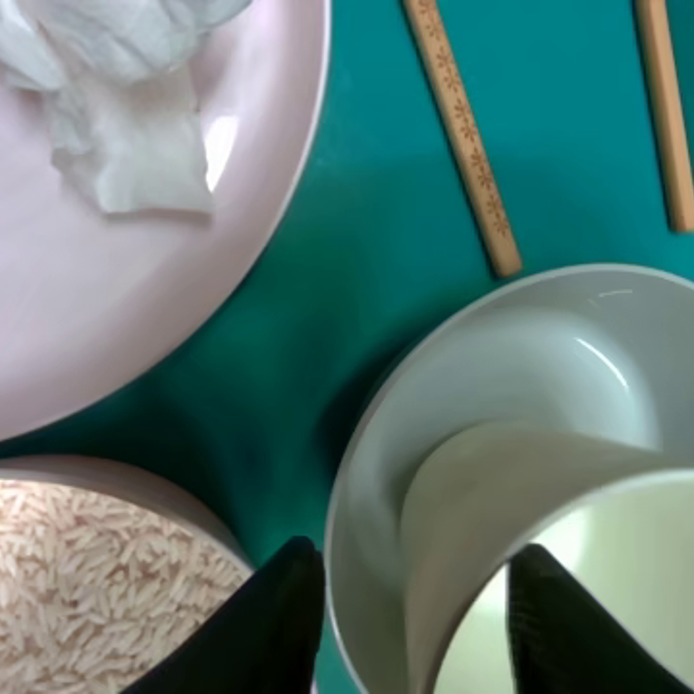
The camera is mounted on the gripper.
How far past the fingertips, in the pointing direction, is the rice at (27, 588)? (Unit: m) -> Roughly 0.036 m ahead of the tips.
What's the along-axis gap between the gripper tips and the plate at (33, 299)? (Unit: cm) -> Approx. 6.2 cm.
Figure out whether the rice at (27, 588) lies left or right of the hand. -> I'd say left.
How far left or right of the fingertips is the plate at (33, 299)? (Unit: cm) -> Estimate: 8.7 cm to the left.
